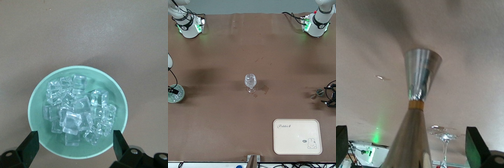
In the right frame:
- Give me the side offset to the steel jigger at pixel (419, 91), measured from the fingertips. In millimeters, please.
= 10 to the right
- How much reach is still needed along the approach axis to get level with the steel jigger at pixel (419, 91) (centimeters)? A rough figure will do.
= 3
